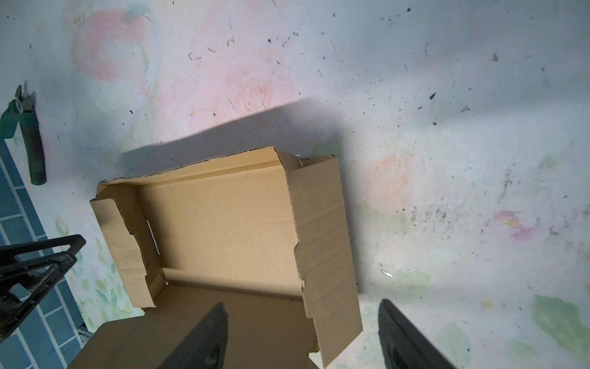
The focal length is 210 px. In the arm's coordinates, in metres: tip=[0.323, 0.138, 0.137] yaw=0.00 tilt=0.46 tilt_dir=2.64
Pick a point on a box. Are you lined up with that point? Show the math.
Box: pixel (230, 229)
Where the gripper would land: (341, 229)
Offset right in the picture ≈ -0.147 m
Offset up in the picture ≈ -0.039 m
Picture right, in the arm's axes = (cos(yaw), sin(yaw)) = (cos(0.00), sin(0.00)) = (1.000, 0.000)
Picture up, in the arm's axes = (-sin(yaw), cos(yaw)) = (0.000, 1.000)
Move = offset right × picture right + offset up × picture up = -0.147 × (1.000, 0.000) + (-0.039) × (0.000, 1.000) = (-0.147, -0.039) m
Target = tip + move = (0.323, 0.138) + (-0.147, -0.039) = (0.176, 0.099) m
Distance to move = √((-0.147)² + (-0.039)²) = 0.152 m
Lined up (within 0.02 m)? 0.152 ≥ 0.02, so no
